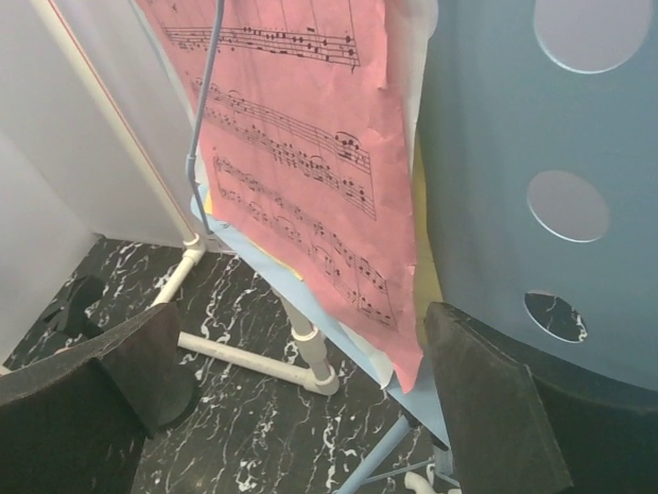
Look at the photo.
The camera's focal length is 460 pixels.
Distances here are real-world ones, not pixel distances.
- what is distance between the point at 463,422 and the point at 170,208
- roughly 80.1 cm
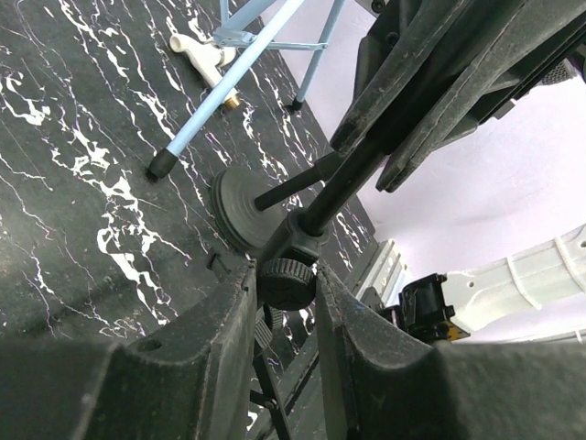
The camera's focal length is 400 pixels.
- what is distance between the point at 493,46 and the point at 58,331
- roughly 28.5 cm
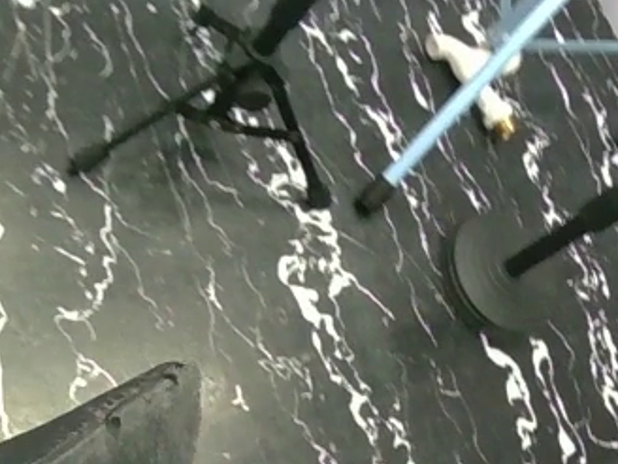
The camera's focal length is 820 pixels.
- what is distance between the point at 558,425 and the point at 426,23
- roughly 37.7 cm
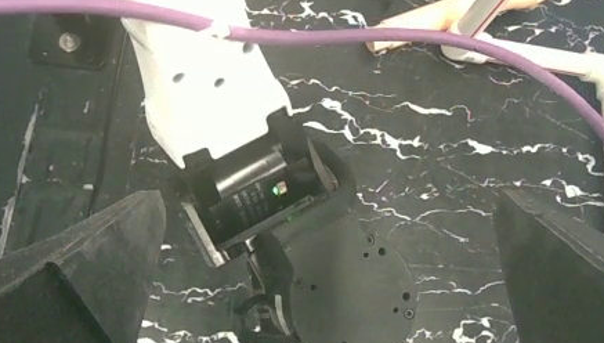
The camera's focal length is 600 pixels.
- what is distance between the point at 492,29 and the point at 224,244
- roughly 47.5 cm
